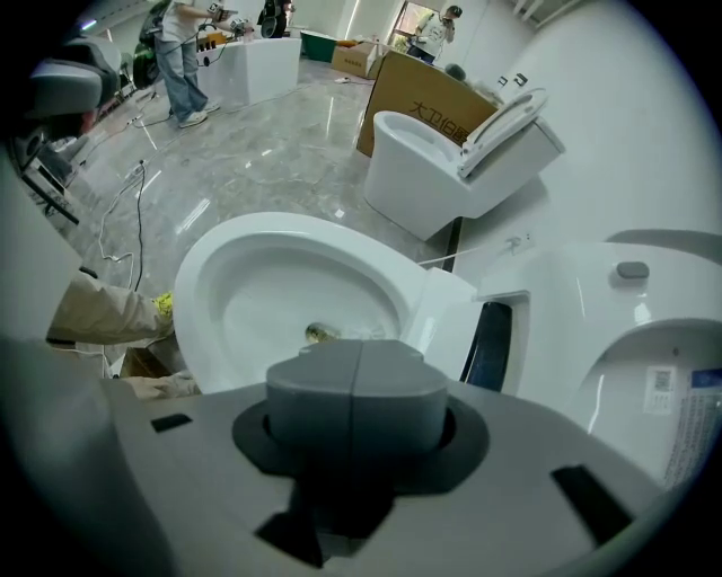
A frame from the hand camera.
Along the optical axis, what's the offset from pixel (205, 313) to pixel (282, 260)? (in cm) Reply in plain English. -> Just about 11.2 centimeters.
Given 30 centimeters, is pixel (395, 167) nearer the camera than that? -> No.
Is it the case that pixel (491, 266) lies farther from the camera than pixel (483, 357)? -> Yes.
Checking: how far is pixel (281, 247) from my camera right now? (in cm) Reply in plain English. -> Maybe 29.3 centimeters.
Distance of pixel (386, 268) from the lens? (in cm) Reply in plain English. -> Depth: 29.0 centimeters.
